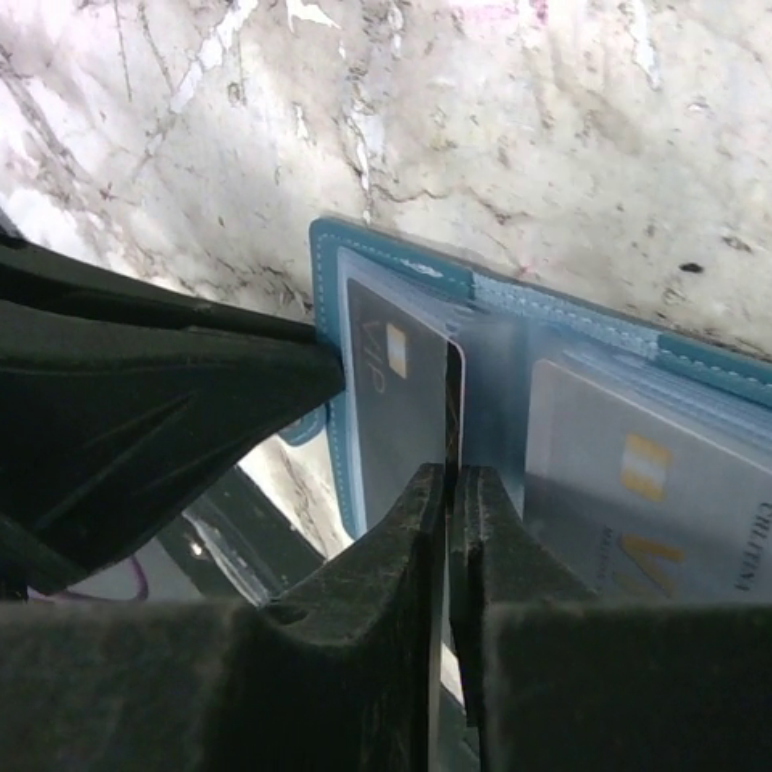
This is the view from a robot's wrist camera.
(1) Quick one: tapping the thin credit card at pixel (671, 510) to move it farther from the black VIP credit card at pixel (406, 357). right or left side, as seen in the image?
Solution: left
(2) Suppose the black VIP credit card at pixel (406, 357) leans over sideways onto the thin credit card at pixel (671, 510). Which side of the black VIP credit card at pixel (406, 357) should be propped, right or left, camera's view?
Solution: right
